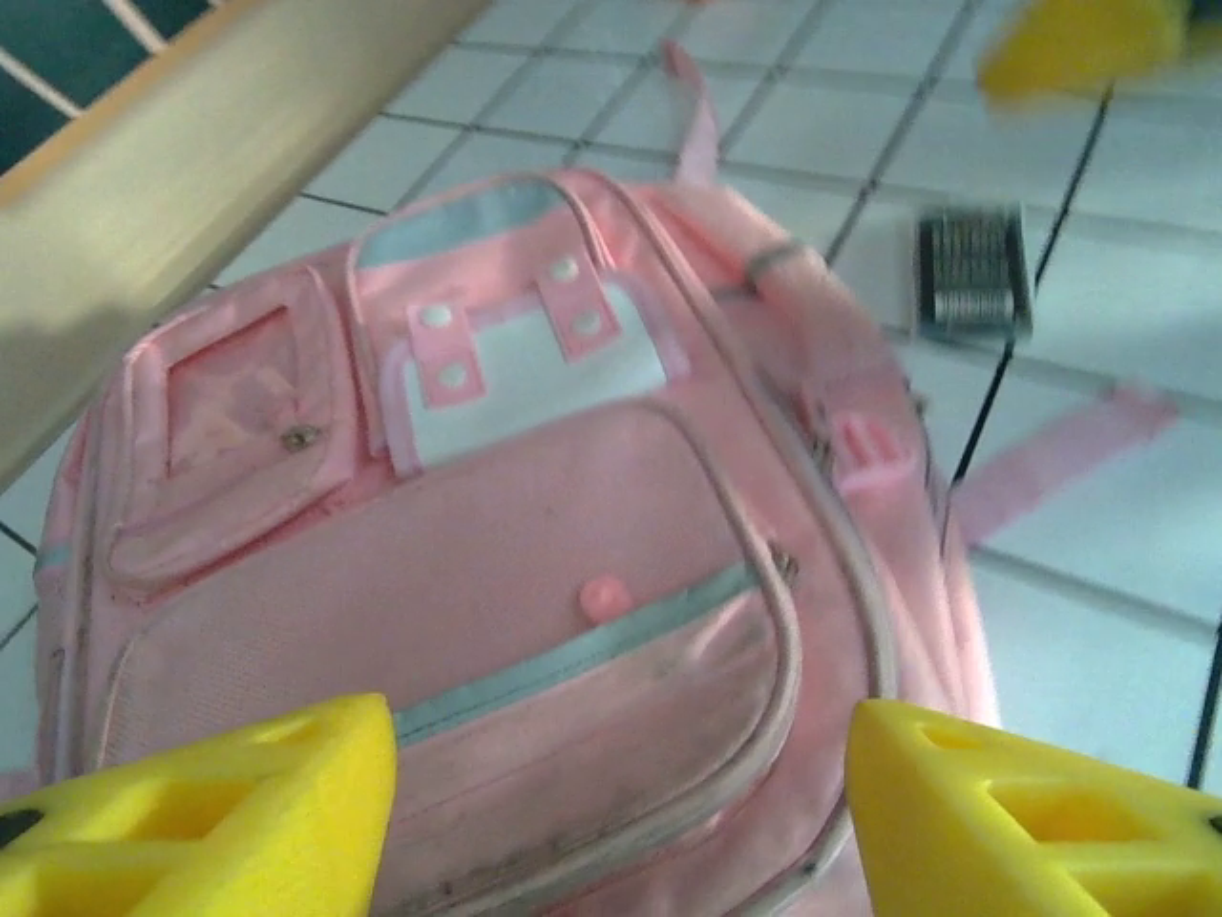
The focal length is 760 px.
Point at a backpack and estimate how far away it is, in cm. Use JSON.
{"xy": [554, 463], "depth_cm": 26.0}
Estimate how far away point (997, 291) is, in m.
0.357
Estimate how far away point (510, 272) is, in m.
0.344
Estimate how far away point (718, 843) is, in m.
0.185
